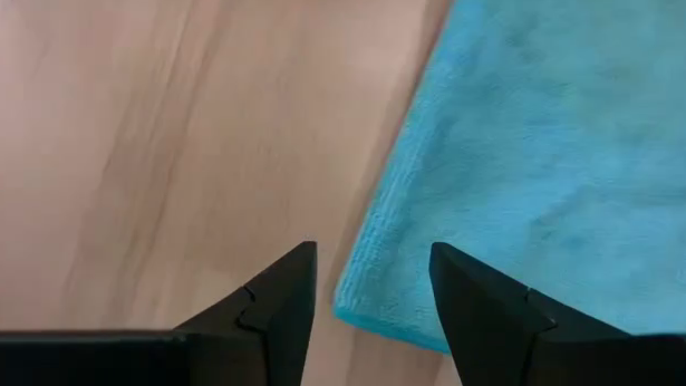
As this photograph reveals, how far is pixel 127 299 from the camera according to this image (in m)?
0.12

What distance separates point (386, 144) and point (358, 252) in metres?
0.04

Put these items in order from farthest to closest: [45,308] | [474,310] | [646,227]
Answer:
[646,227], [45,308], [474,310]

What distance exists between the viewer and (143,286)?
12.5cm

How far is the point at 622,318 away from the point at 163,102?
0.20m

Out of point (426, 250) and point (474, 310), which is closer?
point (474, 310)

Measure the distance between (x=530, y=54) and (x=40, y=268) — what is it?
192mm

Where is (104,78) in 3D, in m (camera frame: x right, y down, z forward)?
(-0.080, -0.038, 0.121)

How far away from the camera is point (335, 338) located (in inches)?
5.26

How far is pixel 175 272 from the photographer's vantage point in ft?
0.41

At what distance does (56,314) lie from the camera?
0.12 metres

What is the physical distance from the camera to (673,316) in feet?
0.49

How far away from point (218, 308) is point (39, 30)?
0.12 m

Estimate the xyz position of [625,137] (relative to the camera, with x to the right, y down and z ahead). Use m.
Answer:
(0.115, -0.022, 0.144)

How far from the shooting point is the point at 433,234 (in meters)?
0.14

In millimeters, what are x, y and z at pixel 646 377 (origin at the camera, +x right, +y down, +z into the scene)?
(34, 21, 39)

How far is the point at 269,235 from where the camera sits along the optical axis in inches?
5.09

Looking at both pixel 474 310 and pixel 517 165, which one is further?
pixel 517 165

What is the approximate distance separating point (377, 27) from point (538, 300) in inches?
4.12

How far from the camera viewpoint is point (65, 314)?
12.3cm

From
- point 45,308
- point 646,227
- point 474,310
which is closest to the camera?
point 474,310

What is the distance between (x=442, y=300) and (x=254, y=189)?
73mm

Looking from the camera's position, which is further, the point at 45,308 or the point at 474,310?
the point at 45,308
